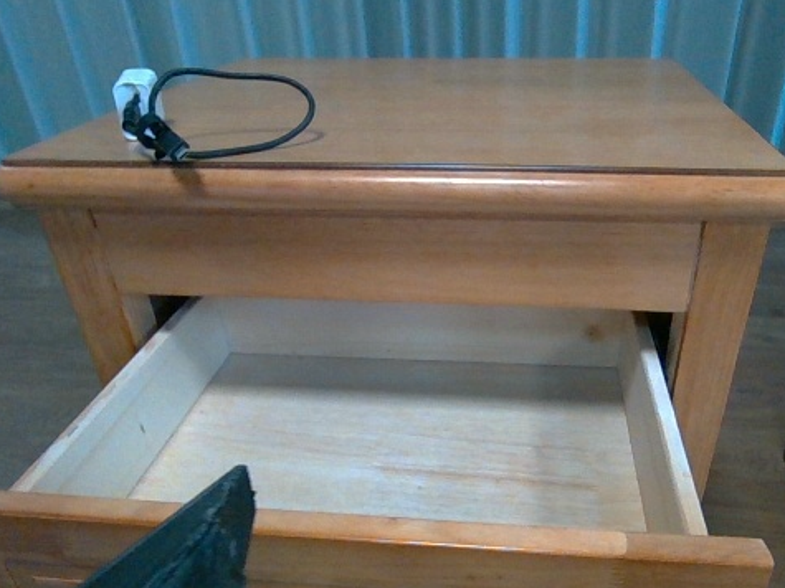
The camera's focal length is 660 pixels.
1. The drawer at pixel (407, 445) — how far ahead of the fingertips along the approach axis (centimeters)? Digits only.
28.4
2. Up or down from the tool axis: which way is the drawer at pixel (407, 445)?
down
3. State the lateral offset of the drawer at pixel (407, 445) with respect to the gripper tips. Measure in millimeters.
left: 44
